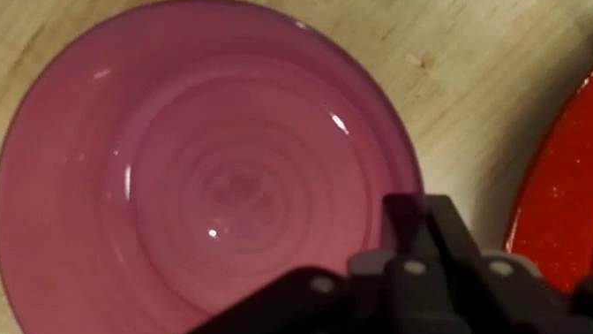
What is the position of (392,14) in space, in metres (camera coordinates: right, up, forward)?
(0.034, 0.055, 0.232)

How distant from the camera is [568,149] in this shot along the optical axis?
8.49 inches

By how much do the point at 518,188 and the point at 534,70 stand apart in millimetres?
46

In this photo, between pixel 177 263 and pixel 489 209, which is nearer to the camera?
pixel 177 263

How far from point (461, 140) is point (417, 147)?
16 millimetres

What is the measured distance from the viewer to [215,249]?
7.93 inches

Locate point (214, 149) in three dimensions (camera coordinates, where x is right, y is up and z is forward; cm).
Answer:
(-2.5, 0.5, 19.6)

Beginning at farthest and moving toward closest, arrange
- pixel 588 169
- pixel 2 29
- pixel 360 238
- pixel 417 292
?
pixel 2 29, pixel 588 169, pixel 360 238, pixel 417 292

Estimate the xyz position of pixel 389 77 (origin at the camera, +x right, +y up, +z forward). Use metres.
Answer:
(0.034, 0.033, 0.236)

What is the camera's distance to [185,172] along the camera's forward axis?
0.197 m

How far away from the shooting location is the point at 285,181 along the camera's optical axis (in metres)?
0.198

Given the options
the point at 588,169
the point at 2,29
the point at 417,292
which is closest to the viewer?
the point at 417,292

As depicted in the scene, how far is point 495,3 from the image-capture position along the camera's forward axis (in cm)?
23.0

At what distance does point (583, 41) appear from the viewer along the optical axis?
231mm

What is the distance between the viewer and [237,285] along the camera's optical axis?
0.204m

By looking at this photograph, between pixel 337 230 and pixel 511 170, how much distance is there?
0.082 m

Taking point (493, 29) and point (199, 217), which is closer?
point (199, 217)

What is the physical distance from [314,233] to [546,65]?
0.108 meters

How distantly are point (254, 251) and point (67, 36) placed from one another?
10.9 centimetres

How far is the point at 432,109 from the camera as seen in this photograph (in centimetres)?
23.8

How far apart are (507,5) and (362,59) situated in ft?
0.180

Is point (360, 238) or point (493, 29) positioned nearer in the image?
point (360, 238)

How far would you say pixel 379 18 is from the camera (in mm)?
232
